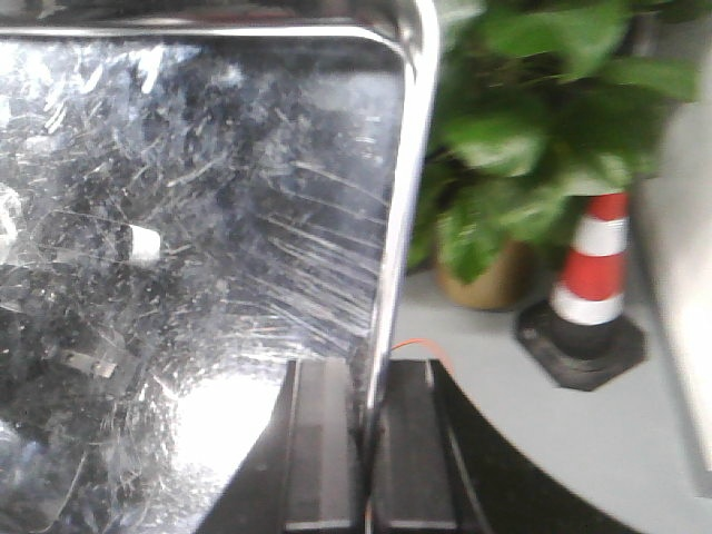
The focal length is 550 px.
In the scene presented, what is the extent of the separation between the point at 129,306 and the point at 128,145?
2.08 inches

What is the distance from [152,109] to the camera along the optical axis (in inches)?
7.11

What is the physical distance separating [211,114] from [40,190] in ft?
0.229

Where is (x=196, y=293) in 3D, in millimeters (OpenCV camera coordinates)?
(-49, 14, 171)

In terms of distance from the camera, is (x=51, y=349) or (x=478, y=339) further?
(x=478, y=339)

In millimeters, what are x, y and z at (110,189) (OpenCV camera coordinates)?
(-81, -20, 184)

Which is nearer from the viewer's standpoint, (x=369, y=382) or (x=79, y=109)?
(x=369, y=382)

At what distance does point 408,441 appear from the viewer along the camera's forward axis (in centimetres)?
9.2

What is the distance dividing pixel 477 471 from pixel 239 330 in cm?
9.9

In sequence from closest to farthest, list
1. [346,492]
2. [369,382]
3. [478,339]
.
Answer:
[346,492]
[369,382]
[478,339]

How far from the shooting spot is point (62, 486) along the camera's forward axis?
6.75 inches

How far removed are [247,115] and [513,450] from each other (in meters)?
0.125

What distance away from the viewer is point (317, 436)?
3.71 inches

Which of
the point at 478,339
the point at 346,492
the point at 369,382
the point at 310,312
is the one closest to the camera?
the point at 346,492

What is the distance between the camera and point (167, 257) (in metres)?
0.177

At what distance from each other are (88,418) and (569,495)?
0.151 m

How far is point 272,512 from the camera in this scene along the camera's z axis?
0.077 m

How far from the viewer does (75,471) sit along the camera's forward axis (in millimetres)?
172

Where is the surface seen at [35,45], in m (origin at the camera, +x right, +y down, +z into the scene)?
(-0.113, -0.072, 0.197)

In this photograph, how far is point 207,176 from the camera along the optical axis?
0.174 metres

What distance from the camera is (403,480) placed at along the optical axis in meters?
0.085

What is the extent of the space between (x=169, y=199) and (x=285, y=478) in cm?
11.8
